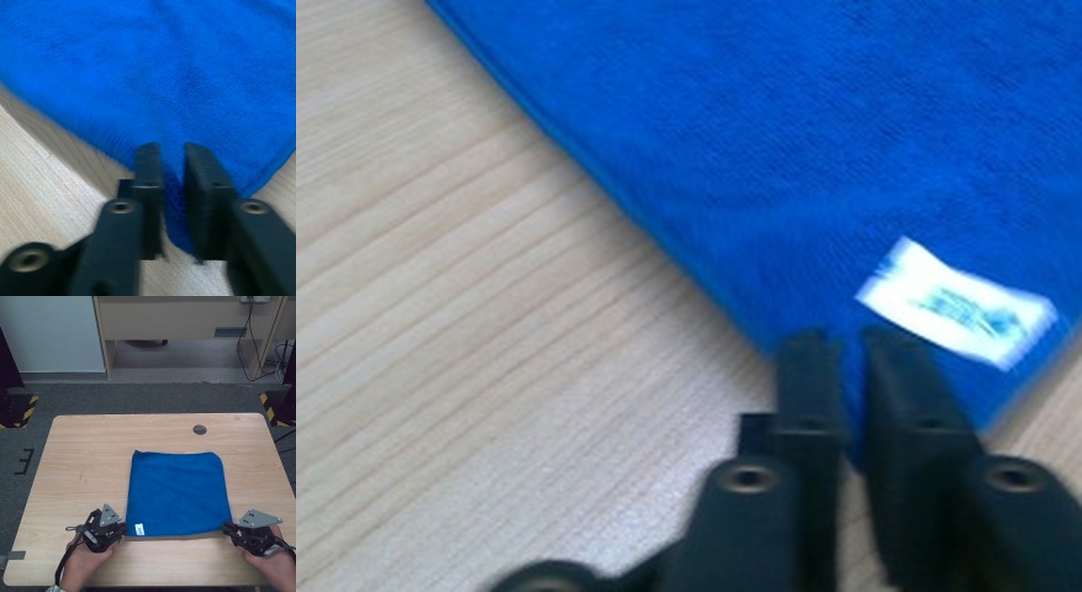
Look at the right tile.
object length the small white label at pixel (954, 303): 3.7 cm.
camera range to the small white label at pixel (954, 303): 13.3 cm.
